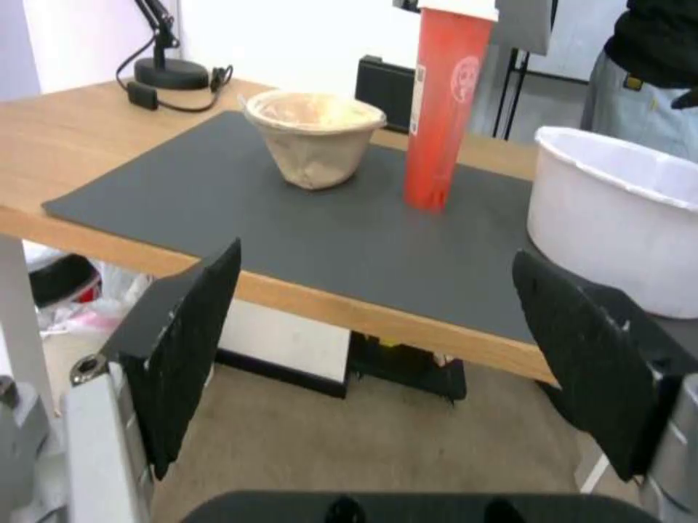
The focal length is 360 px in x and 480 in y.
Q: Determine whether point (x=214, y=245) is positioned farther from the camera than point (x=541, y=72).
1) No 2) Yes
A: 1
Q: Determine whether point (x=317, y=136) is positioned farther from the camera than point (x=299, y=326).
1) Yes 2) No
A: 2
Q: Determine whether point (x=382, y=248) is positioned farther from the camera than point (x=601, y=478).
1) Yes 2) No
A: 2
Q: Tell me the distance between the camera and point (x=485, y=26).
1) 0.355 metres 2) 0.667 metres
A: 1
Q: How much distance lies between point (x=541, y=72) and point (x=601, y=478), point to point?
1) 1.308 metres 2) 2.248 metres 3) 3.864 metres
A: 2
